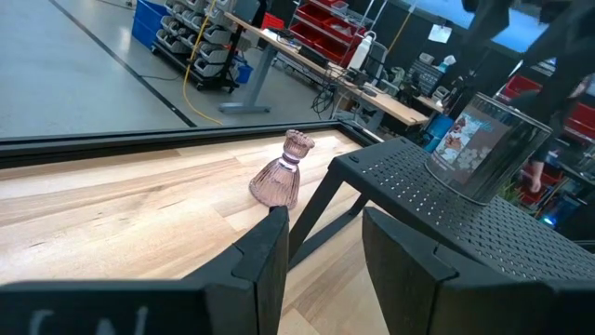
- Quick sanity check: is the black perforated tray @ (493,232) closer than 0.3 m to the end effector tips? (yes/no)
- yes
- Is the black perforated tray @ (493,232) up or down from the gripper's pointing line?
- down
